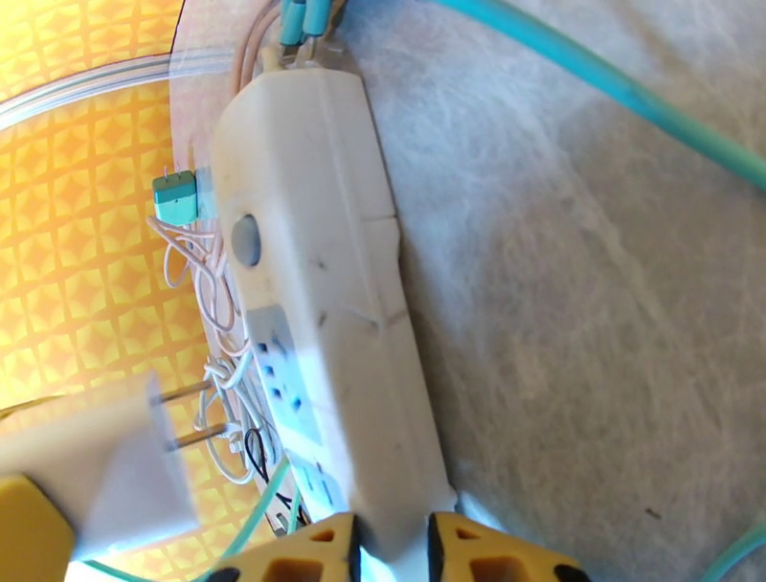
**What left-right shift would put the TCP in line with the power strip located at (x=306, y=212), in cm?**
2.0 to the left

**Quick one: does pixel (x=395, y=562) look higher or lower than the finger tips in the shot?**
lower

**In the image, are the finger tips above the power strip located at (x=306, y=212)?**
no

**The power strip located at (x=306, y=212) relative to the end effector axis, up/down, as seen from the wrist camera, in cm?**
6.7 up

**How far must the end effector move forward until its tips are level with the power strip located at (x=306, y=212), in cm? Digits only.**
2.0

